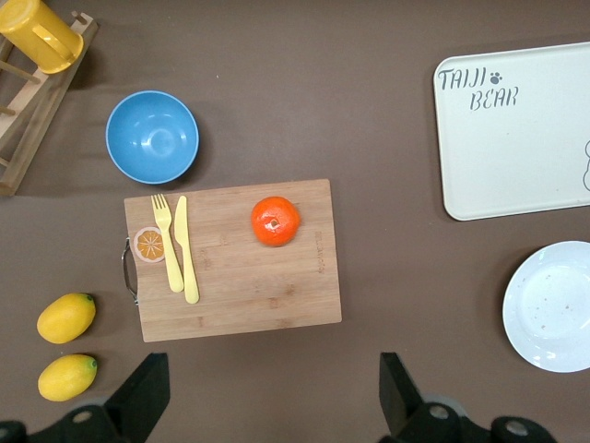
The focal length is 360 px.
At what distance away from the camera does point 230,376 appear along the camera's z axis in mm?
602

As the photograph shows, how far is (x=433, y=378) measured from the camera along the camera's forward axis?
617mm

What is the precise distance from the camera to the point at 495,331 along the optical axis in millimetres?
616

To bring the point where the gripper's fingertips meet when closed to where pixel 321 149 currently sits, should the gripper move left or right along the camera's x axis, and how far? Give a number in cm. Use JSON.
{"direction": "right", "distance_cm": 4.8}

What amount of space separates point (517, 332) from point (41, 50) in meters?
0.83

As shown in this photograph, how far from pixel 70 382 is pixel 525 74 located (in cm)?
87.1

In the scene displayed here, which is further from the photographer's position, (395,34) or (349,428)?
(349,428)

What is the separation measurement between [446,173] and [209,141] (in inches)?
15.38

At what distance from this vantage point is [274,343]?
60.1cm

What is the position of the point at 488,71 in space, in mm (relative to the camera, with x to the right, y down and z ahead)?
(311, -251, 579)

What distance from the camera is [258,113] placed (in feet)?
1.87

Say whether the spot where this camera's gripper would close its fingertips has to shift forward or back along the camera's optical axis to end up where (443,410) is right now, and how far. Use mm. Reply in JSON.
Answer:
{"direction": "back", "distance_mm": 61}

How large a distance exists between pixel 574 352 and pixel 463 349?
0.20m

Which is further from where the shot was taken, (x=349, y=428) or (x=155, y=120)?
(x=349, y=428)

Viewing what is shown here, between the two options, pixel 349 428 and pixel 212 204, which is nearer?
pixel 212 204

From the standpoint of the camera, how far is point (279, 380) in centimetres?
60.6

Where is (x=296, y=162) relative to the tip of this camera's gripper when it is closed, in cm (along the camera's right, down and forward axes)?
(0.8, -16.3, 41.5)

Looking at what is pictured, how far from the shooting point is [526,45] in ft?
1.90

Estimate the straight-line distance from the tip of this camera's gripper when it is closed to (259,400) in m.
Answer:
0.51

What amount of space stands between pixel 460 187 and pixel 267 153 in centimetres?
32.4

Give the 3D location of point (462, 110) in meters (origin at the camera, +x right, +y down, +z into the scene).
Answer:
(0.269, -0.188, 0.582)

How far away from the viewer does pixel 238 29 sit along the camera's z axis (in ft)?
1.83

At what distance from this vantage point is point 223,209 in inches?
22.31

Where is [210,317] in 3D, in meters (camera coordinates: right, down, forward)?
(-0.143, 0.151, 0.582)

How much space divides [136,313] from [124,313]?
0.02m
